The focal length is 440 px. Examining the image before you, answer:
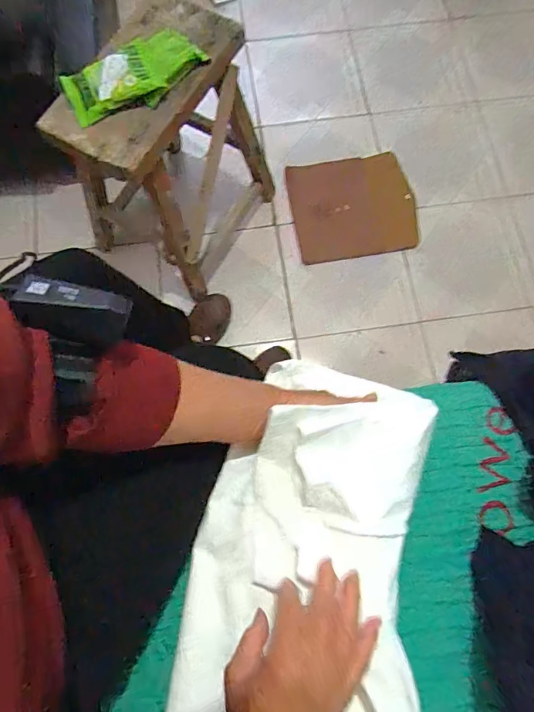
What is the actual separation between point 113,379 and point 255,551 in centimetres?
23.3

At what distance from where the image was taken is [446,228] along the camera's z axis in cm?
109.3

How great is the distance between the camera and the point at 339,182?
1165mm

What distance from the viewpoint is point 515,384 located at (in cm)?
50.0

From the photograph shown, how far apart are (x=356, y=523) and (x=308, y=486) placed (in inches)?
2.29

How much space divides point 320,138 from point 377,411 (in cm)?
100.5

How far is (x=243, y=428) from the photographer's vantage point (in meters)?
0.399

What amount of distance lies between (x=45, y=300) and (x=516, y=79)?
4.700 feet

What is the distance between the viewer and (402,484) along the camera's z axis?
41.6 cm

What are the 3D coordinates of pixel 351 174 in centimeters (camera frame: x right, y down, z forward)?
(22.6, -48.7, 116.9)

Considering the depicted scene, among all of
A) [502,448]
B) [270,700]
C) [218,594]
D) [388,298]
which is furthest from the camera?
[388,298]

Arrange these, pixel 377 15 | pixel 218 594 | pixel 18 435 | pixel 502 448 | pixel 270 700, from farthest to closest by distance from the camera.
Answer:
pixel 377 15
pixel 502 448
pixel 218 594
pixel 270 700
pixel 18 435

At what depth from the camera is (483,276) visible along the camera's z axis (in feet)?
3.514

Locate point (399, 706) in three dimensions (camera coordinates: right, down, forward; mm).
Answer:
(117, 309, 385)

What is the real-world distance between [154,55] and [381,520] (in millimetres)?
750

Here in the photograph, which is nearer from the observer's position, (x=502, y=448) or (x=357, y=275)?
(x=502, y=448)

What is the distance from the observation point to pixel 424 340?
41.17 inches

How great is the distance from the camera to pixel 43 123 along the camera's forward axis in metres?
0.669

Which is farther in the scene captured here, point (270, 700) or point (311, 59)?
point (311, 59)

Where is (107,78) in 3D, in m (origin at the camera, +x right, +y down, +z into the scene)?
(-0.243, -0.424, 0.667)

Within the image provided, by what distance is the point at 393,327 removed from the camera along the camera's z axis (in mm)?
1050

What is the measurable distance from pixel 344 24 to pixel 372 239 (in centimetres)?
72.3

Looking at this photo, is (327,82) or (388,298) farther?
(327,82)
